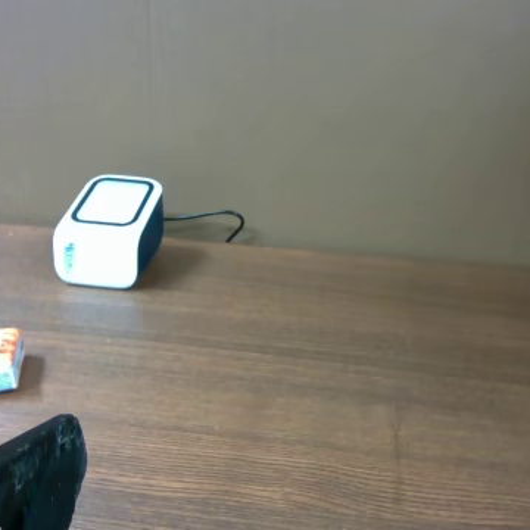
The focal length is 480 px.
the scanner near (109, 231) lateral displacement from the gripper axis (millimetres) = left 213
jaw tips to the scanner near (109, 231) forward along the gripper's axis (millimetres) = 383
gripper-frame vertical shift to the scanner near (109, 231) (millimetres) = down 101
